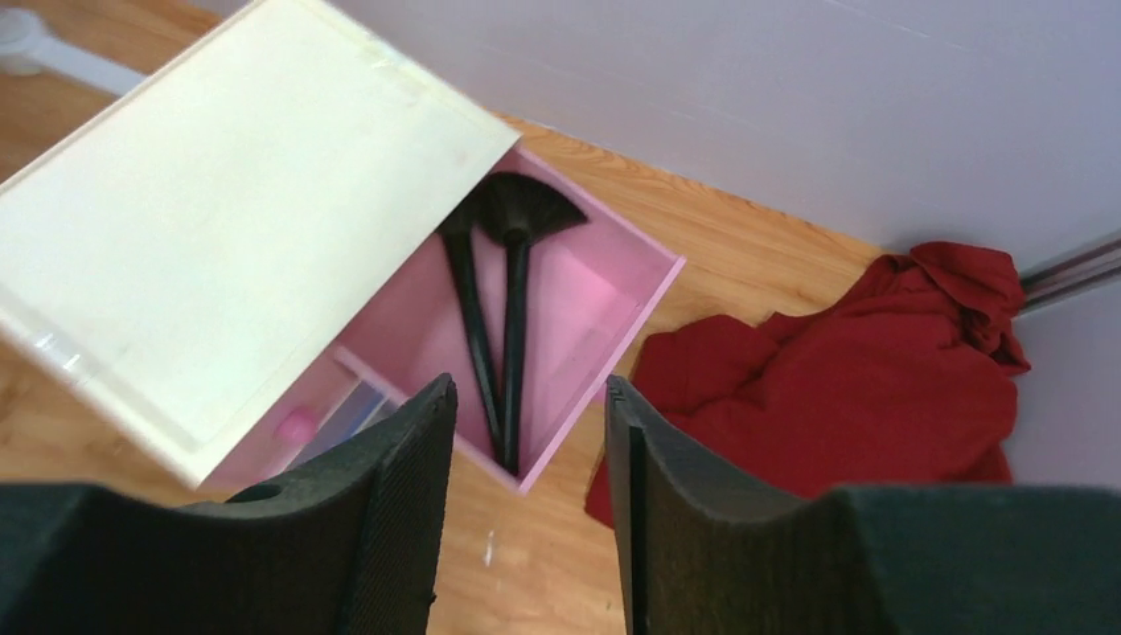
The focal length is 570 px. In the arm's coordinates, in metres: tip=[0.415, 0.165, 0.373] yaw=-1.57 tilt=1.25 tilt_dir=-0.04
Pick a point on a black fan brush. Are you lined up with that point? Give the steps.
Black fan brush: pixel (526, 211)
Going straight down, the gripper lands at: (500, 468)
Gap right in the image ≈ 0.009 m
Gap up in the image ≈ 0.148 m
Image right, in the arm's axes = (cos(yaw), sin(yaw)) = (cos(-1.57), sin(-1.57)) = (0.001, -1.000)
Image up, in the arm's axes = (-sin(yaw), cos(yaw)) = (1.000, 0.001)
Move = gap right · image right + gap up · image up = 0.009 · (0.001, -1.000) + 0.148 · (1.000, 0.001) = (0.148, -0.009) m
New position = tip + move = (0.415, 0.165) + (0.148, -0.009) = (0.563, 0.156) m
Length of the move = √(0.148² + (-0.009)²) = 0.148 m
Lined up (within 0.02 m)? 0.148 ≥ 0.02, so no
